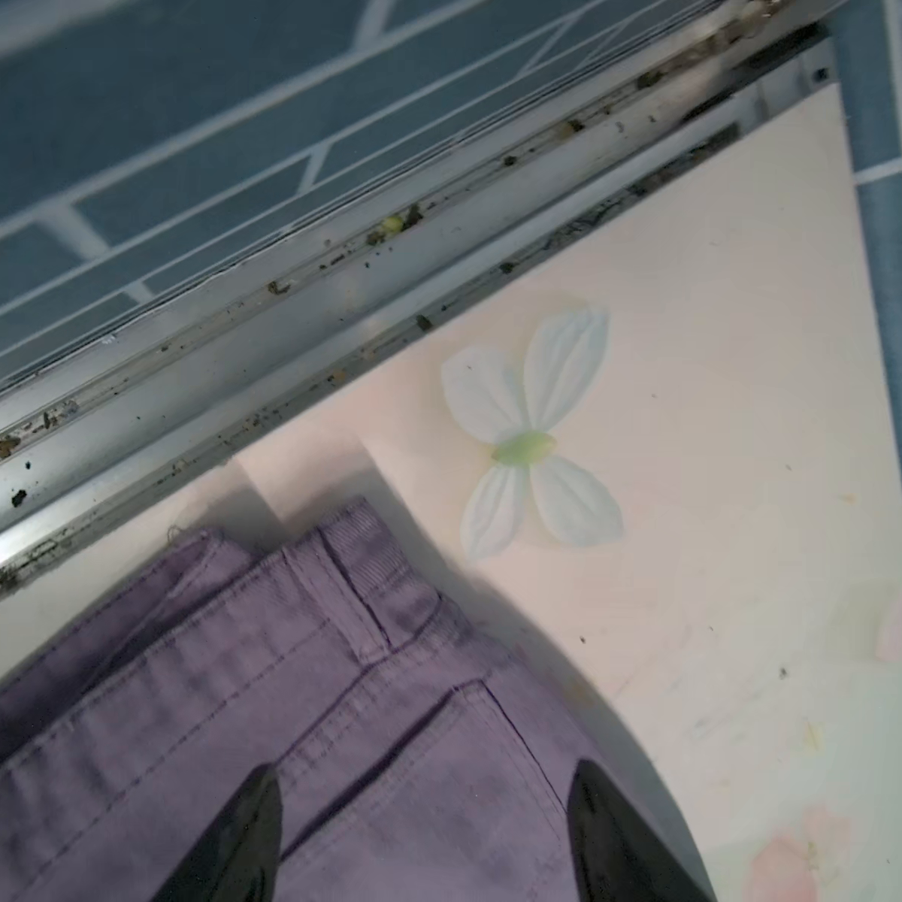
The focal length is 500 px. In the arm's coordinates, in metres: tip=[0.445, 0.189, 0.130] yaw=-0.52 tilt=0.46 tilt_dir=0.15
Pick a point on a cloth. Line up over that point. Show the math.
Cloth: at (303, 659)
Spot straight below the gripper: (319, 583)
Gap right in the picture ≈ -0.007 m
Gap up in the picture ≈ -0.027 m
Picture right, in the arm's axes = (cos(yaw), sin(yaw)) = (cos(-0.52), sin(-0.52)) = (0.868, -0.497)
Picture up, in the arm's axes = (-sin(yaw), cos(yaw)) = (0.497, 0.868)
Move = gap right * picture right + gap up * picture up = -0.007 * (0.868, -0.497) + (-0.027) * (0.497, 0.868) = (-0.019, -0.020) m
Target = tip + move = (0.445, 0.189) + (-0.019, -0.020) = (0.426, 0.169) m
Length of the move = sqrt((-0.019)^2 + (-0.020)^2) = 0.028 m
Already lined up (within 0.02 m)? 0.028 >= 0.02, so no
